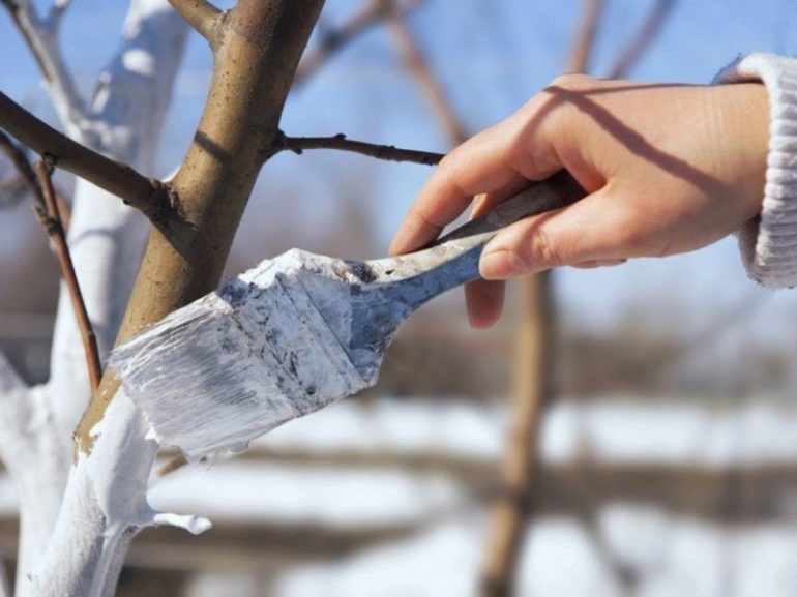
In the real world, how wide is the thin twig at x=68, y=272? Report lengths in mm. Roughly is fine. Answer: About 5 mm
Estimate the actual length of the paintbrush. Report lengths in mm. Roughly is fine. Answer: About 186 mm
Seen from the camera, which is farther off, the thin twig at x=68, y=272 or the paintbrush? Answer: The thin twig
Would a ruler show the paintbrush as wider than 120 mm? (yes/no) Answer: No
